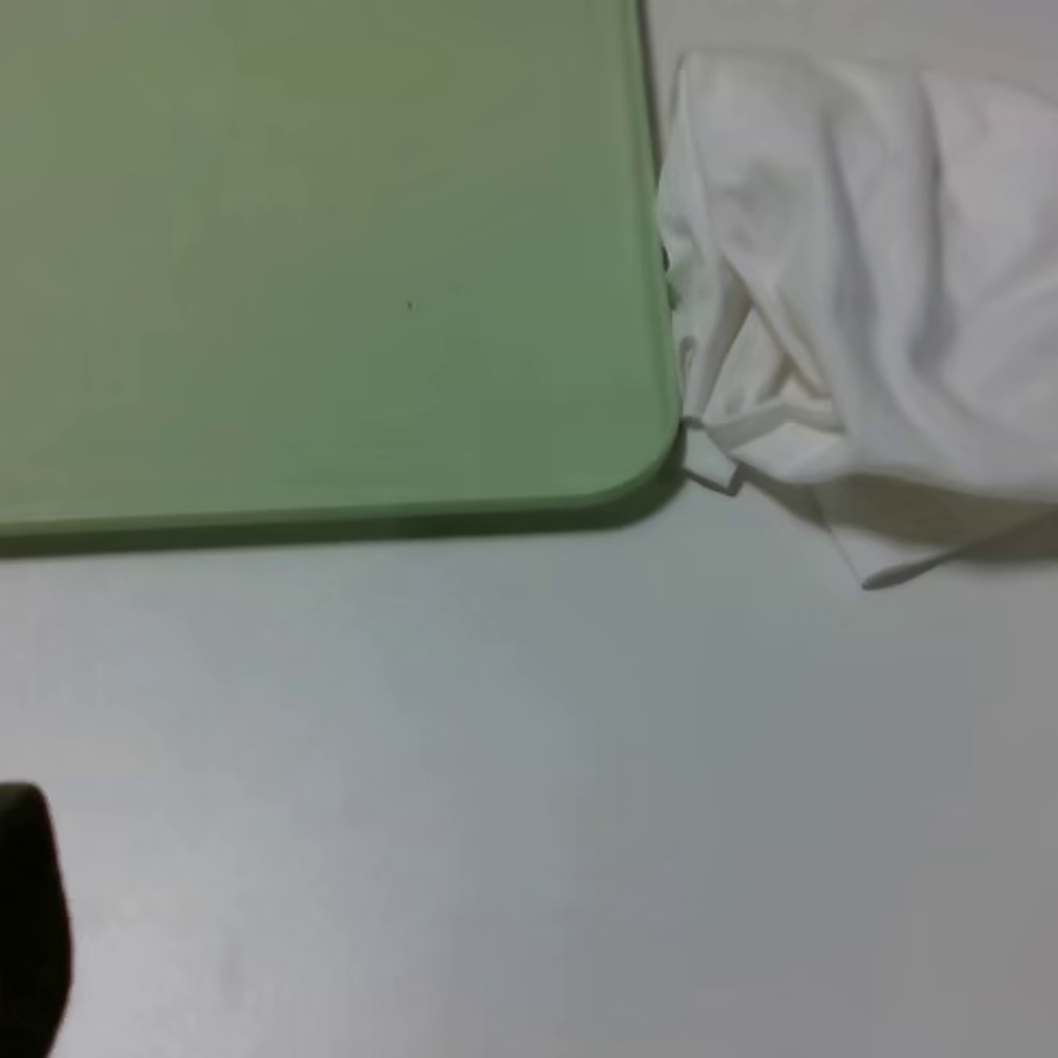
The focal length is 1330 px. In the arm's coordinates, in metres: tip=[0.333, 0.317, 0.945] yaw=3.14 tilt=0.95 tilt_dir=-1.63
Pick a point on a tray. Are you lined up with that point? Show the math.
Tray: at (263, 267)
Going straight down, the gripper lands: below the picture
Error right in the picture ≈ -0.079 m
Error up in the picture ≈ 0.246 m
Picture right, in the arm's axes = (cos(yaw), sin(yaw)) = (cos(3.14), sin(3.14)) = (-1.000, 0.002)
Picture up, in the arm's axes = (-sin(yaw), cos(yaw)) = (-0.002, -1.000)
Move = error right · picture right + error up · picture up = -0.079 · (-1.000, 0.002) + 0.246 · (-0.002, -1.000) = (0.079, -0.246) m
Target = tip + move = (0.333, 0.317) + (0.079, -0.246) = (0.412, 0.071) m
Distance to move = √(0.079² + (-0.246)²) = 0.258 m
Lined up (within 0.02 m)? 0.258 ≥ 0.02, so no
